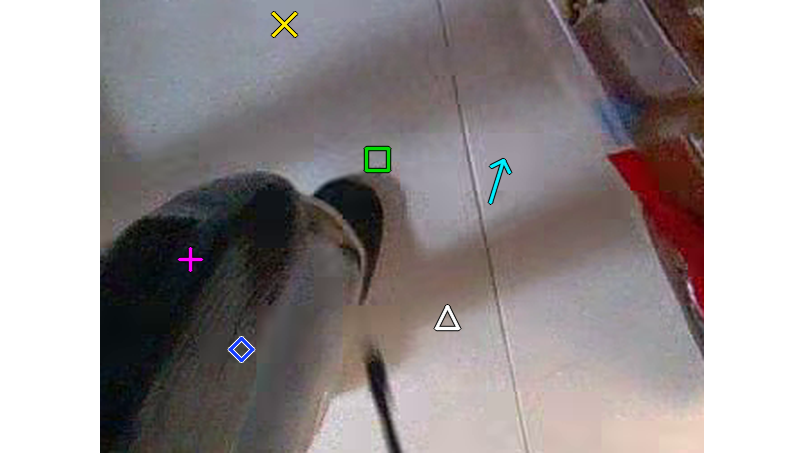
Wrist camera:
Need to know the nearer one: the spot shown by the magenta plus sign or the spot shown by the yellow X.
Closer: the spot shown by the magenta plus sign
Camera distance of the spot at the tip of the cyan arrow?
Estimated at 24.5 in.
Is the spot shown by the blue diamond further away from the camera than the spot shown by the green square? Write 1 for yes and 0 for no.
0
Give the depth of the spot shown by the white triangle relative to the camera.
Roughly 25.6 in from the viewpoint.
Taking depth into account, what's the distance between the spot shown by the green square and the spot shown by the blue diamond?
Just about 21.8 in.
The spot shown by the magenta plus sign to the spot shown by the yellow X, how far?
About 22.8 in, straight-line.
